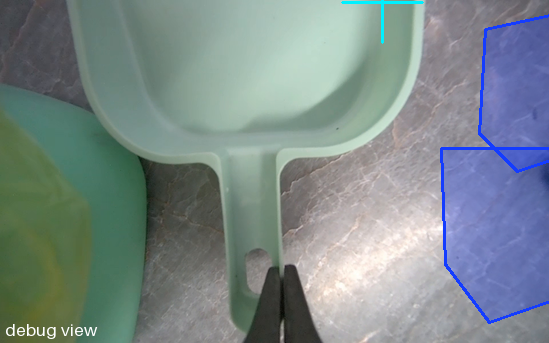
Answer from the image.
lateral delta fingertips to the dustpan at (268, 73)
0.4 cm left.
